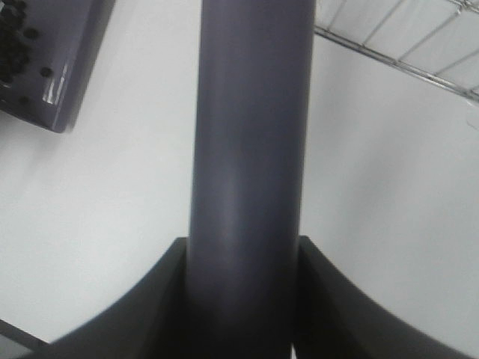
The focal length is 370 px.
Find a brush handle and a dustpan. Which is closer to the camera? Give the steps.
Brush handle: pixel (250, 150), depth ≈ 9.3 cm
Dustpan: pixel (64, 67), depth ≈ 35.2 cm
Comparison: 9.3 < 35.2
Answer: brush handle
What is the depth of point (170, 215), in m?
0.371
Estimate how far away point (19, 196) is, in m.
0.378
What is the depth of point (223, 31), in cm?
9.6
